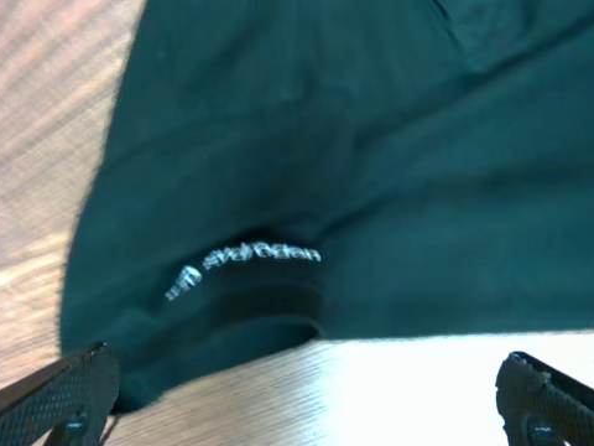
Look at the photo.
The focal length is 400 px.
> Determine if the black fabric at (408, 162) is positioned left of the end effector.
No
> Measure how far the black fabric at (408, 162) sits above or below the gripper's centerline in the wrist view. In inches, please.
It's 0.4 in up.
> Tell me how much farther the gripper must advance to line up with the black fabric at (408, 162). In inches, please.
The black fabric at (408, 162): 5.0 in.
